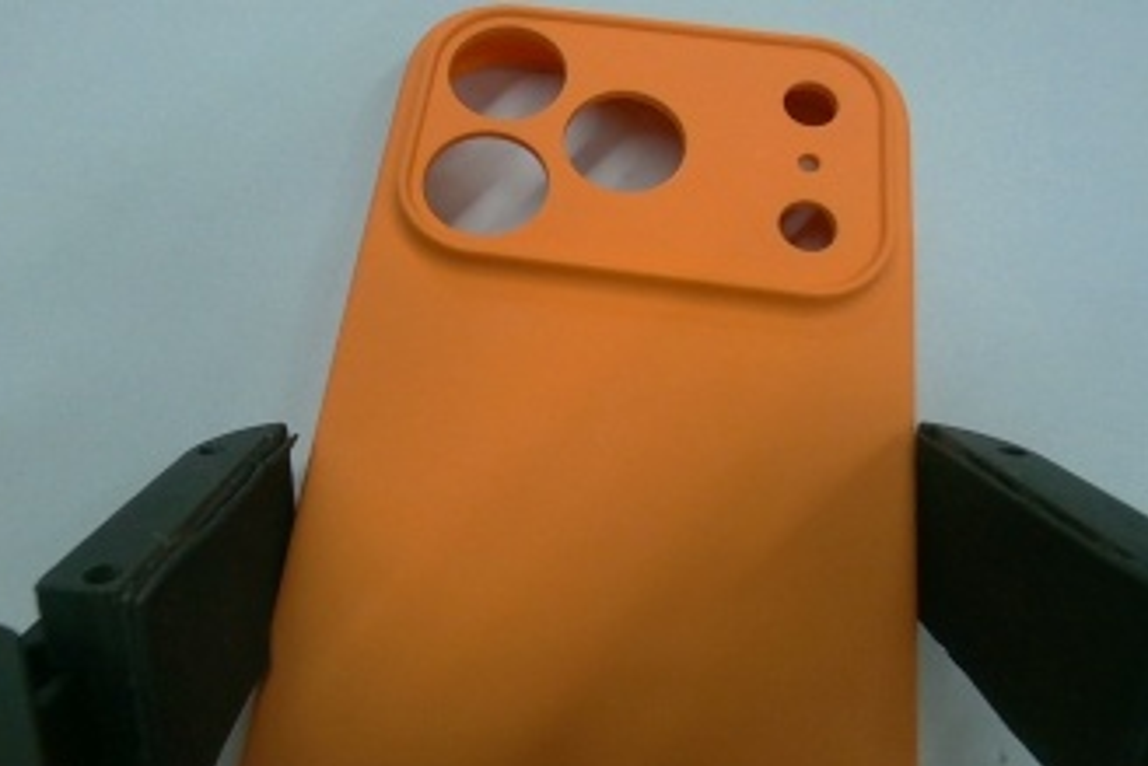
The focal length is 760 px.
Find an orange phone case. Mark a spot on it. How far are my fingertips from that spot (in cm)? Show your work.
Where the fingertips would meet: pixel (583, 470), depth ≈ 11.4 cm
Orange phone case: pixel (593, 634), depth ≈ 8.0 cm
Forward = object depth − fingertip depth = 8.0 − 11.4 = -3.4 cm
Right of the fingertips ≈ -0.2 cm
Down from the fingertips ≈ 1.5 cm
Straight-line distance = √(forward² + right² + down²) = √((-3.4)² + (-0.2)² + 1.5²) = 3.7 cm
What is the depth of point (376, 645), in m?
0.080
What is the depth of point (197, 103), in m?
0.126
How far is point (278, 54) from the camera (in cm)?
12.9
